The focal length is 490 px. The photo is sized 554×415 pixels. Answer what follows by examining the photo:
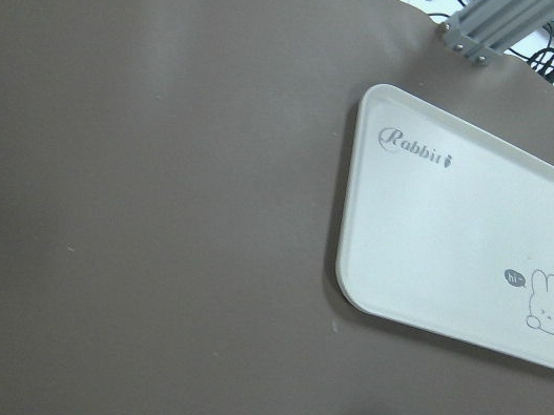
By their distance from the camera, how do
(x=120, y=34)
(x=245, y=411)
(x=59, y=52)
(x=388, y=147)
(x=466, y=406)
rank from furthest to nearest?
(x=388, y=147)
(x=466, y=406)
(x=120, y=34)
(x=59, y=52)
(x=245, y=411)

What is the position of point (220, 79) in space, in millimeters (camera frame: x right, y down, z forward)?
(-46, -104, 399)

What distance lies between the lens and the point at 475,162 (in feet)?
1.657

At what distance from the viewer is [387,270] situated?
1.348 feet

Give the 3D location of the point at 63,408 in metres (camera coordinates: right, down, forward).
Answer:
(-0.124, 0.117, 0.276)

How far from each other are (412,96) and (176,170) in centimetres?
25.1

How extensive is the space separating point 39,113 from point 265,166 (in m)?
0.167

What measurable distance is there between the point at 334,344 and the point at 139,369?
0.481ft

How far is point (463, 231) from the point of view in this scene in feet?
1.529

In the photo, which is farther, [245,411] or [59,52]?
[59,52]

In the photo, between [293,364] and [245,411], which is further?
[293,364]

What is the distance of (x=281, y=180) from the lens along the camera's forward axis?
39.4 cm

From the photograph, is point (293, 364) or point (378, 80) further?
point (378, 80)

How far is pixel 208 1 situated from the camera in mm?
420

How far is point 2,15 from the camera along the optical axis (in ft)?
1.101

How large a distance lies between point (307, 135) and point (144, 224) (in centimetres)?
16.4

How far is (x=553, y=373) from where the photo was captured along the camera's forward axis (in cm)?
46.1

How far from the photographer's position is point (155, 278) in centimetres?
32.4

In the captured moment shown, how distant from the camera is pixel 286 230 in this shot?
381 mm

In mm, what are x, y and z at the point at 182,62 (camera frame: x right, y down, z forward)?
(-75, -114, 388)

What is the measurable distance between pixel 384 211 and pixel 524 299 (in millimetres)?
172

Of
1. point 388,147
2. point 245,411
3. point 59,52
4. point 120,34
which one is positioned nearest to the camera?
point 245,411

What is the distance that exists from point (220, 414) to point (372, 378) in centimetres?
12.5
